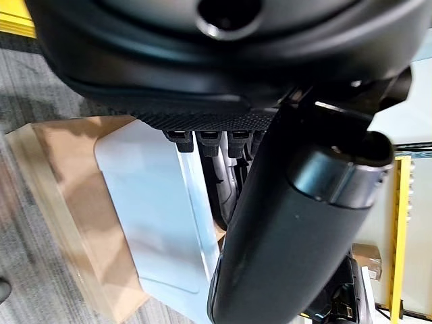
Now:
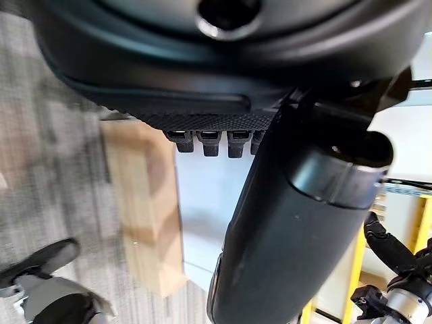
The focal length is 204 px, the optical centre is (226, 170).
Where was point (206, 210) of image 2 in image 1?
[143, 215]
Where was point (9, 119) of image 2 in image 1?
out of view
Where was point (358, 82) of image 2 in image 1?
on the gripper
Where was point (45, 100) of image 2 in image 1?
out of view
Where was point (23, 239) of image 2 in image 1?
out of view
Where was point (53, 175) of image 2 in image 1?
out of view
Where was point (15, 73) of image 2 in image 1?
out of view
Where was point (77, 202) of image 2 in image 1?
out of view
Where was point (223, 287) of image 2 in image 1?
on the gripper
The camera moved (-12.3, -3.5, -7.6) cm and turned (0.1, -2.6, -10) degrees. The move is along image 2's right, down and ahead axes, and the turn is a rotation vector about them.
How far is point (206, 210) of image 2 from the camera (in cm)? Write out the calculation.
Same point in image 1: (143, 215)
Lens distortion: small
Corrected for the turn = (143, 215) rotated by (-0.1, 2.6, 10) degrees = (147, 201)
Parallax in x = 147 - 206 = -59 px
Pixels from centre = 147 - 226 = -79 px
Depth = (focal length × move right - pixels from centre × move ahead) / parallax = (204 × (-12.3) - (-79) × (-7.6)) / (-59) = (-2509.2 - 600.4) / (-59) = -3109.6 / (-59) = 52.7 cm
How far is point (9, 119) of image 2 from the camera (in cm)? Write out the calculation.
Same point in image 1: out of view, so can't triangulate
Depth by eye ≈ 43.0 cm
